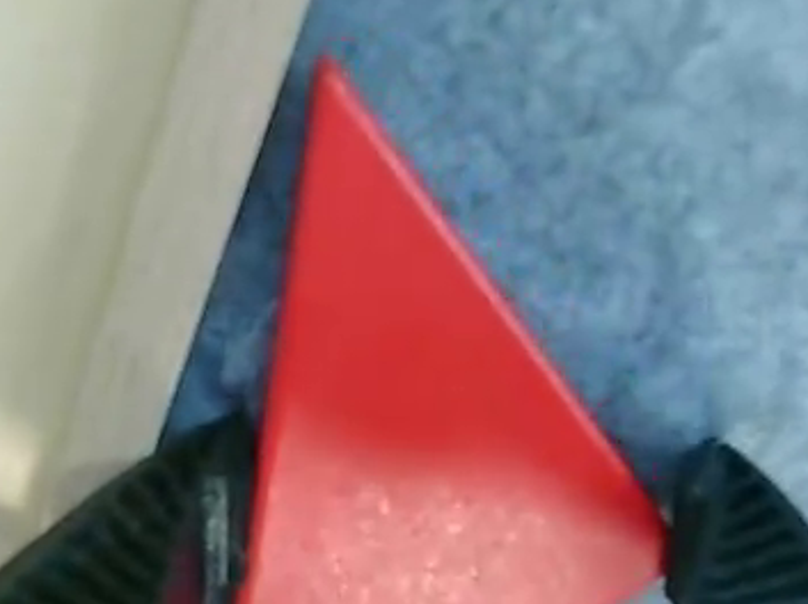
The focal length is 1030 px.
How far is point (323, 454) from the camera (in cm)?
10.9
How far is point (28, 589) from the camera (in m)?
0.091
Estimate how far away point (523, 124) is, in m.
0.106
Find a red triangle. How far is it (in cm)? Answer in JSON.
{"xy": [449, 518], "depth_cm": 11.1}
